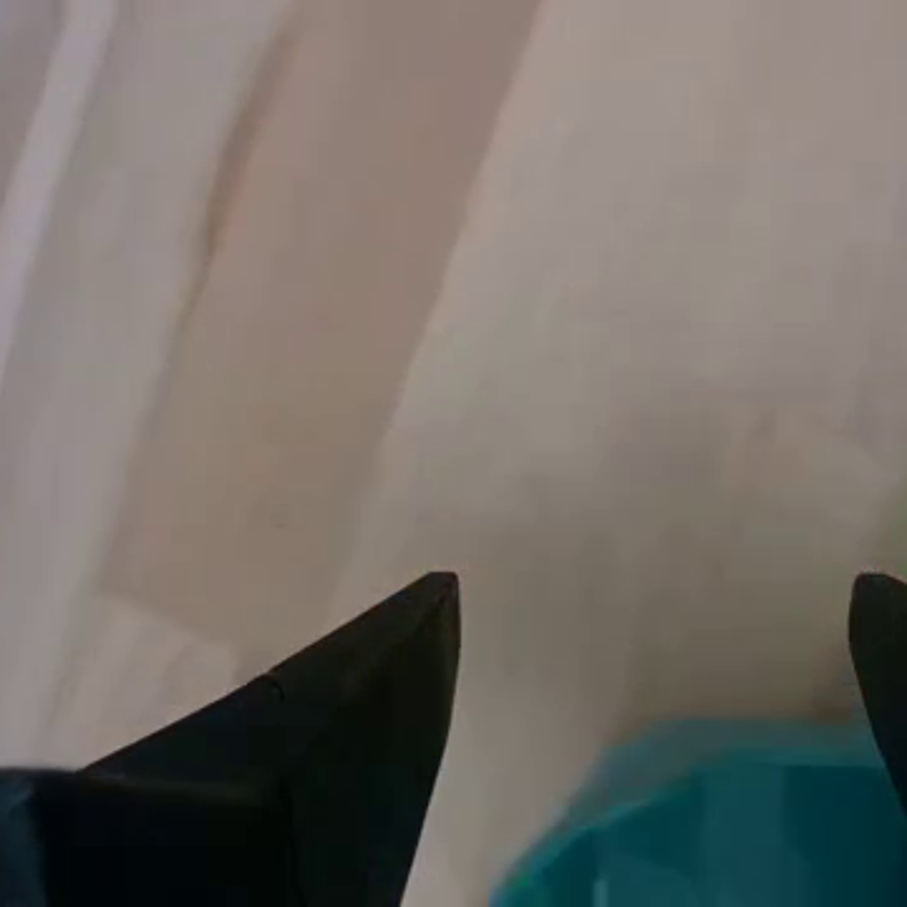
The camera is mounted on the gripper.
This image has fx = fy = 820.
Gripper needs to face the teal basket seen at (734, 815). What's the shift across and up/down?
19 millimeters to the right and 58 millimeters down
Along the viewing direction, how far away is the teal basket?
~151 millimeters
